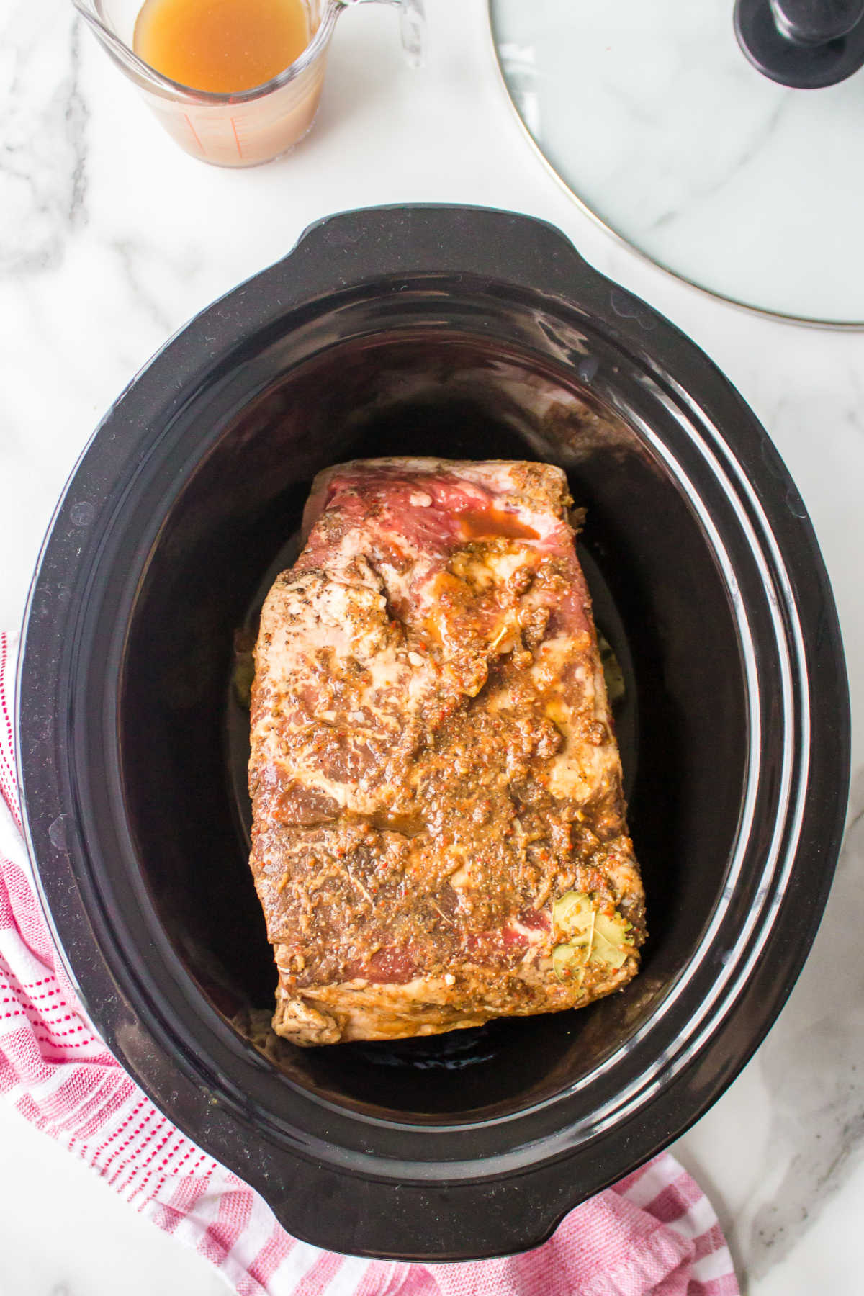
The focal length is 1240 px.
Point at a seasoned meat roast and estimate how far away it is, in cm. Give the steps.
Pixel: (435, 759)
Edge pixels: (430, 459), (446, 1029)
Apparent size = sqrt((446 - 430)**2 + (1029 - 459)**2) = 570 px
Physical size ~ 19.6 cm
Distance from the camera = focal length * physical size / apparent size = 1240 * 19.6 / 570 = 42.6 cm
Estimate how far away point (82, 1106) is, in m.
0.498
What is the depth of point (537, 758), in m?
0.425
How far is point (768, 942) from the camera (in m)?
0.399
